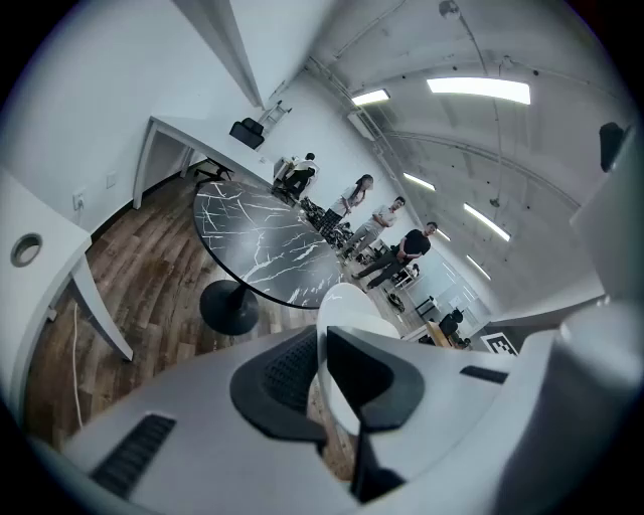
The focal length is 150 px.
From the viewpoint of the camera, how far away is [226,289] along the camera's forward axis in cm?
102.7

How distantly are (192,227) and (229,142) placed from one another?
0.85 metres

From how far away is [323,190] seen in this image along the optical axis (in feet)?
14.85

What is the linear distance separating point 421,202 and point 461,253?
9.071 feet

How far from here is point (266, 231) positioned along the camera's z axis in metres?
0.60

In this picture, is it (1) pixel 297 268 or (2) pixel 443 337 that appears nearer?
(1) pixel 297 268

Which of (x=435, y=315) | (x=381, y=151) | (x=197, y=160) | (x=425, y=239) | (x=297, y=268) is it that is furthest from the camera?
(x=435, y=315)

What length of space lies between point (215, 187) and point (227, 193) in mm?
59

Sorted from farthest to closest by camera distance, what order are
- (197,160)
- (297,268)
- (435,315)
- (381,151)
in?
(435,315) → (381,151) → (197,160) → (297,268)

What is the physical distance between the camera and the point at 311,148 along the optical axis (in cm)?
368.5

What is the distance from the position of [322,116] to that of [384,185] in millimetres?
3085

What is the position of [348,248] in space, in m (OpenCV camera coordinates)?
(0.622, -0.178, 3.458)

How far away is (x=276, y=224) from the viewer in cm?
70.5

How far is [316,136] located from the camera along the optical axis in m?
3.51

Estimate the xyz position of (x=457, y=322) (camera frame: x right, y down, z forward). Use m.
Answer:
(2.112, 1.027, 1.792)

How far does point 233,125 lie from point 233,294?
90.11 inches

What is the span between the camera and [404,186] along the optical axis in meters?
4.91

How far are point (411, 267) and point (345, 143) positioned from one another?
16.074 ft

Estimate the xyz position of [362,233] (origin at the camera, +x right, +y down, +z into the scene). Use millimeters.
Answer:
(843, -469, 3036)

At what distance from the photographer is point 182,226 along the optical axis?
1050 mm

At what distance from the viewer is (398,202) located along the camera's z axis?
2.74 meters

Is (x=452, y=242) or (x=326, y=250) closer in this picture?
(x=326, y=250)

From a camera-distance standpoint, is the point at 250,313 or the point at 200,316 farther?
the point at 250,313
